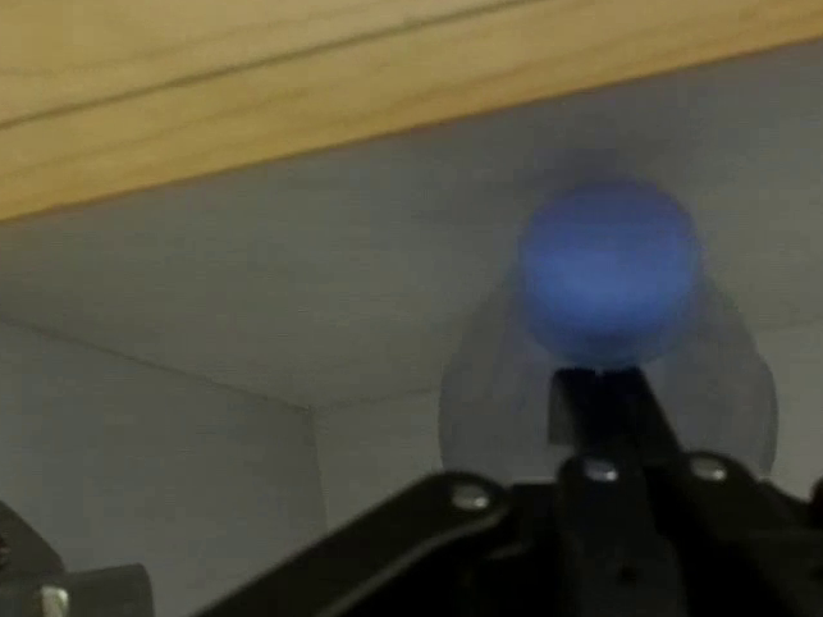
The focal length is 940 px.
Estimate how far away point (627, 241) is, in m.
0.17
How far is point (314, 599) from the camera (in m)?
0.10
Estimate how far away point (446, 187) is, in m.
0.17
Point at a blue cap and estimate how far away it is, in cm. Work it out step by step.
Position in the image: (611, 251)
Opposite edges: (522, 280), (701, 271)
Apparent span = √((701 - 522)² + (280 - 271)²) = 179 px
True span ≈ 3.2 cm
Distance = focal length × true span / apparent span = 940 × 3.2 / 179 = 16.8 cm
